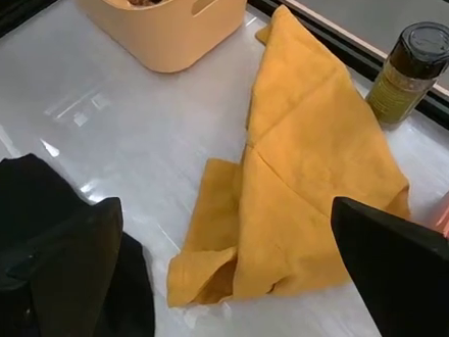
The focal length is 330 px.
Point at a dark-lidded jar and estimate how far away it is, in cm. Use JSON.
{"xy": [412, 71], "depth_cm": 26.9}
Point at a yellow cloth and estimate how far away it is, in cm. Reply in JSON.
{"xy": [295, 175], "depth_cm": 29.4}
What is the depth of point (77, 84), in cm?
42.8
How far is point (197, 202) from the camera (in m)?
0.34
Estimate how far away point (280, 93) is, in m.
0.34
